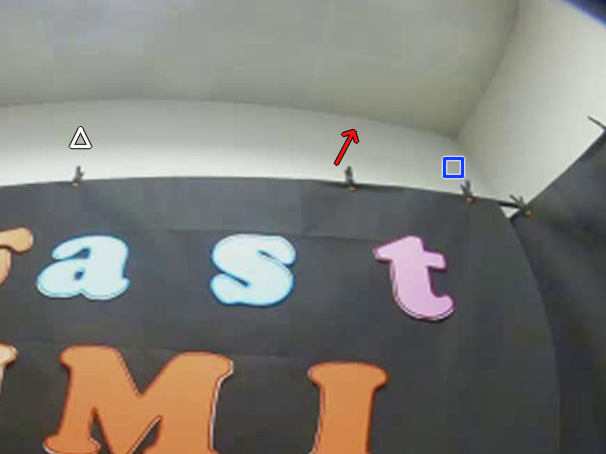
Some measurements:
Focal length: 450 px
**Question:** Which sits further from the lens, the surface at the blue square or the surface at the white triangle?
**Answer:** surface at the blue square

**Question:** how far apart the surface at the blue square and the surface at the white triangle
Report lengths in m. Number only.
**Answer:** 2.11

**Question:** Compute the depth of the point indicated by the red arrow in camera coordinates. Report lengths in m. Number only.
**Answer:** 2.65

